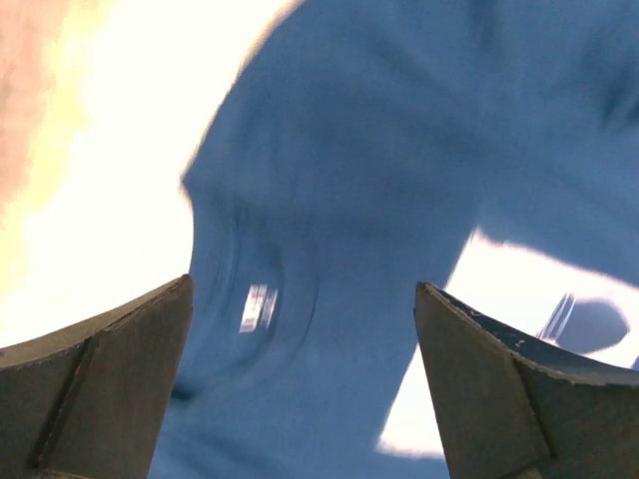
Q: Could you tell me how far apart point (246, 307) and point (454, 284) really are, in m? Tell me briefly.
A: Point (246, 307) and point (454, 284) sit about 0.141 metres from each other.
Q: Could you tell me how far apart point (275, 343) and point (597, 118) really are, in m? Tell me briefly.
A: Point (275, 343) and point (597, 118) sit about 0.252 metres from each other.
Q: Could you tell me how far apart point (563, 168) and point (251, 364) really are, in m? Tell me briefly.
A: Point (563, 168) and point (251, 364) sit about 0.243 metres from each other.
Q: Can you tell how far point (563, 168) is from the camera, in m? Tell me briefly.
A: Along the camera's viewing axis, point (563, 168) is 0.251 metres out.
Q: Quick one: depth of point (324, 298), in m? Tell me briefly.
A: From where the picture was taken, point (324, 298) is about 0.256 metres away.
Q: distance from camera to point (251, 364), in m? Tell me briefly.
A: Along the camera's viewing axis, point (251, 364) is 0.264 metres out.
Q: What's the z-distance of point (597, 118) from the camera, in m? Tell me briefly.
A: The camera sees point (597, 118) at a depth of 0.243 metres.
